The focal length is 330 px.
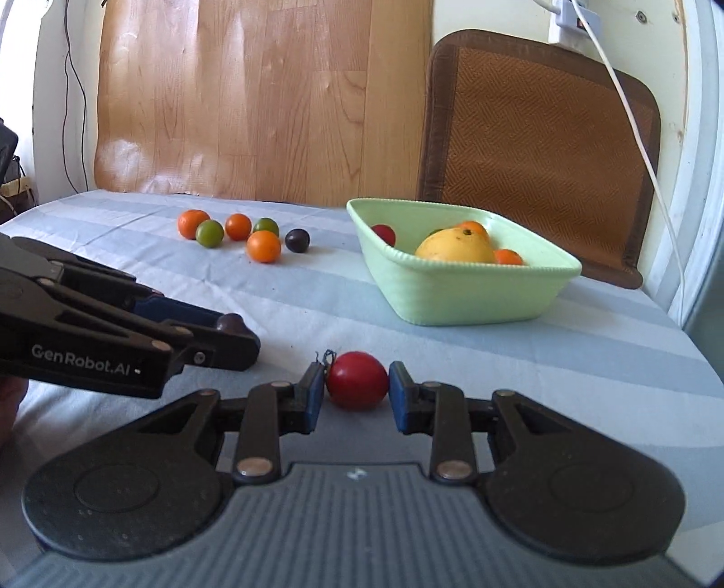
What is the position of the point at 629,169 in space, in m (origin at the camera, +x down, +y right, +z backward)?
(-0.182, 0.418, -0.359)

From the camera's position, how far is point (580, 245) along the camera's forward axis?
438mm

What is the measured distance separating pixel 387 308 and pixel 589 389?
15.8cm

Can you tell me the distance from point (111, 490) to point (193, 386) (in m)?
0.128

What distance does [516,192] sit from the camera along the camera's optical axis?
433 mm

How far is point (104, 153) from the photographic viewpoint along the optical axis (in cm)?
60.5

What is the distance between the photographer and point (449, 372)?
189 millimetres

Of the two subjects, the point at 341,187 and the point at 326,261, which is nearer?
the point at 326,261

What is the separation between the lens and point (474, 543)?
0.037 meters

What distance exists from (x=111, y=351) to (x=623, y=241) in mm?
611

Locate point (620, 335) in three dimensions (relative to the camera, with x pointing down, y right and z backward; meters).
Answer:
(0.041, 0.243, -0.235)

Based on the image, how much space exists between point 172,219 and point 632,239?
0.698 metres

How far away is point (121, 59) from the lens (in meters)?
0.491

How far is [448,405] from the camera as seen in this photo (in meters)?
0.082

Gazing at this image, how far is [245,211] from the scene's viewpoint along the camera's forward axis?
1.544 ft

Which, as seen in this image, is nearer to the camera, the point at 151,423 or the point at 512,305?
the point at 151,423

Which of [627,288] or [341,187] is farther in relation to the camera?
[341,187]
